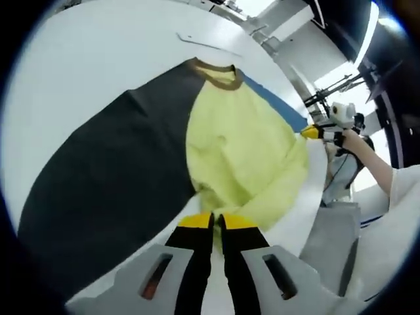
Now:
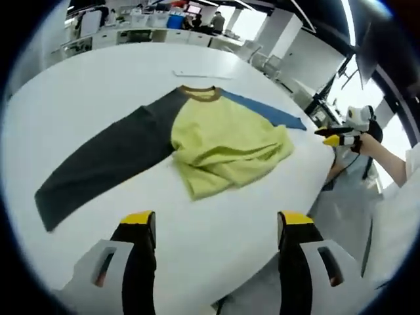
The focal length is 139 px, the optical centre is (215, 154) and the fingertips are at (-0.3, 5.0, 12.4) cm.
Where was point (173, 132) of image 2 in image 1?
[189, 148]
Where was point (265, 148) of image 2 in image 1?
[290, 169]
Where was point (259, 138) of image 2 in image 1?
[284, 153]
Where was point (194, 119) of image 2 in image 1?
[216, 121]
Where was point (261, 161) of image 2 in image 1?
[287, 189]
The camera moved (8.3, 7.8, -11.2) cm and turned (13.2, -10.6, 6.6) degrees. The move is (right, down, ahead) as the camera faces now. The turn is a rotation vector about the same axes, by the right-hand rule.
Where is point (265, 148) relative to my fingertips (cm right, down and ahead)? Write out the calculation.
Same point in image 1: (290, 169)
Lens distortion: too large to triangulate
Depth: about 30.4 cm
Right of the camera: about 11.4 cm
Down from the camera: about -1.3 cm
From the fingertips = (right, down, depth) - fingertips = (11.4, -1.3, 30.4) - (-0.3, 5.0, 12.4) = (11.7, -6.3, 18.0) cm
Between the fingers? no
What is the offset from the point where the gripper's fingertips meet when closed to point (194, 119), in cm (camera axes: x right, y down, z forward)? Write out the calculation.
Same point in image 1: (216, 121)
Lens distortion: small
Without the rotation = (216, 121) rotated by (-13.2, 10.6, -6.6) degrees = (240, 152)
Disparity in x = 240 - 194 = 46 px
Pixels from centre = 240 - 215 = 25 px
Depth = (focal length * move right - pixels from centre * move ahead) / disparity = (139 * 8.3 - 25 * (-11.2)) / 46 = (1153.7 - (-280)) / 46 = 1433.7 / 46 = 31.2 cm
Right of the camera: about -4.8 cm
Down from the camera: about -8.1 cm
From the fingertips = (right, down, depth) - fingertips = (-4.8, -8.1, 31.2) - (-0.3, 5.0, 12.4) = (-4.5, -13.1, 18.8) cm
Between the fingers? no
